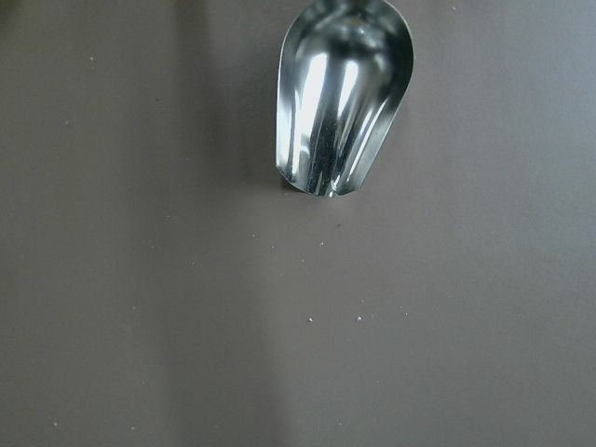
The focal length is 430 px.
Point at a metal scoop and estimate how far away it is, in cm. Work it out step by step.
Pixel: (346, 62)
Edges: (277, 95), (400, 99)
Size in the image = sqrt((400 - 277)**2 + (99 - 95)**2) = 123 px
True size ~ 9.2 cm
Distance = focal length * true size / size in the image = 430 * 9.2 / 123 = 32.2 cm
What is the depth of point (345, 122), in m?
0.328
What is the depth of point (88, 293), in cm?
35.5
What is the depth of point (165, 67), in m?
0.356
